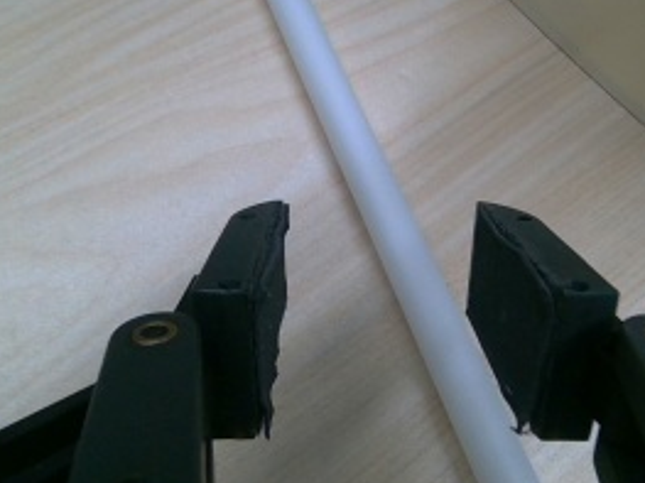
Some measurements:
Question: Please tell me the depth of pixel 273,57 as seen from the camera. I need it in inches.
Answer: ~6.3 inches

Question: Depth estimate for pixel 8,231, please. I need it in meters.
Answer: ~0.135 meters

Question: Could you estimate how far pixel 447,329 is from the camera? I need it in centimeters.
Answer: ~12.7 centimeters

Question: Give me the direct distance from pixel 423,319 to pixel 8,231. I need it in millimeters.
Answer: ~105 millimeters

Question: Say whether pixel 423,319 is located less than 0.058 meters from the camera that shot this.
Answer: no

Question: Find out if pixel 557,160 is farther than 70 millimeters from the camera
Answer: yes

